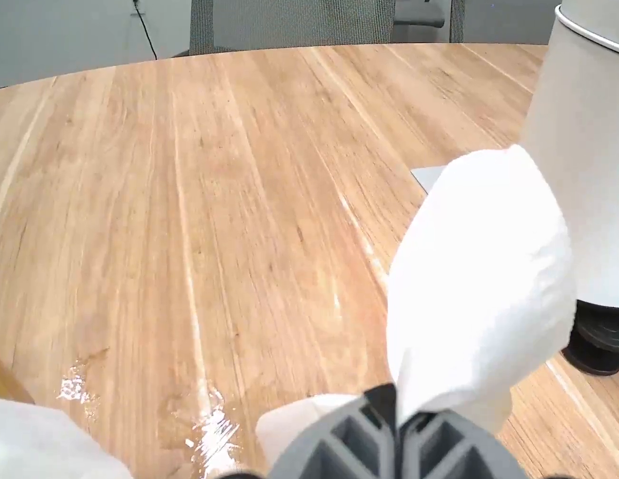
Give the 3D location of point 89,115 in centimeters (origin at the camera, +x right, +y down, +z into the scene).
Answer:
(-31.6, -17.8, 68.7)

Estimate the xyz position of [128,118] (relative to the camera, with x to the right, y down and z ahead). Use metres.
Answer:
(-0.253, -0.169, 0.673)

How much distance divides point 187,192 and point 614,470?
48.2 cm

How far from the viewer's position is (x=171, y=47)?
8.369 feet

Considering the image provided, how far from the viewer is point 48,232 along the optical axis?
47.8cm

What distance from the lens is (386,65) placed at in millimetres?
870

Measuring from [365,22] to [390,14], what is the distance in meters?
0.06

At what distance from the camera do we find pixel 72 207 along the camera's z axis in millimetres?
509

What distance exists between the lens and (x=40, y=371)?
349 millimetres

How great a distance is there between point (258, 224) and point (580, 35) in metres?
0.33

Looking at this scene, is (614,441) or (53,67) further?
(53,67)

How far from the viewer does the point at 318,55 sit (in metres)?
0.90

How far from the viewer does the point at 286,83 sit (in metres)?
0.78

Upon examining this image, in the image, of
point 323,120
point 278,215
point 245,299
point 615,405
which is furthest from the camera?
point 323,120

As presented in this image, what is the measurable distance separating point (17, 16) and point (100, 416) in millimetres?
2637

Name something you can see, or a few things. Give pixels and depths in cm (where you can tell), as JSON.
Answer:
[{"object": "tissue", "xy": [480, 280]}, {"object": "spill", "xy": [210, 433], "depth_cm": 30.9}]

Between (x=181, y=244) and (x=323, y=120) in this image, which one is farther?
(x=323, y=120)

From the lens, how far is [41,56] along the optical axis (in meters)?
2.41
